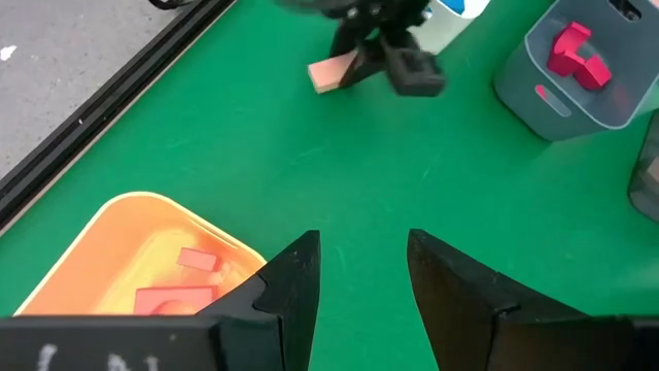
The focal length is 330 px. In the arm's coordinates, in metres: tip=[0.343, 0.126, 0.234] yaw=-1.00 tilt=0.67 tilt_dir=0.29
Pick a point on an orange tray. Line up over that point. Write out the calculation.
Orange tray: pixel (123, 257)
Going straight down, the gripper lands at: (292, 274)
Gap right in the picture ≈ -0.148 m
Gap up in the picture ≈ 0.012 m
Picture right, in the arm's axes = (cos(yaw), sin(yaw)) = (cos(-1.00), sin(-1.00)) = (0.540, -0.841)
Picture up, in the arm's axes = (-sin(yaw), cos(yaw)) = (0.841, 0.540)
Move = gap right · picture right + gap up · picture up = -0.148 · (0.540, -0.841) + 0.012 · (0.841, 0.540) = (-0.070, 0.131) m
Target = tip + move = (0.343, 0.126) + (-0.070, 0.131) = (0.273, 0.257) m
Distance to move = √((-0.070)² + 0.131²) = 0.149 m
Lined up before the move (within 0.02 m)? 0.149 ≥ 0.02, so no
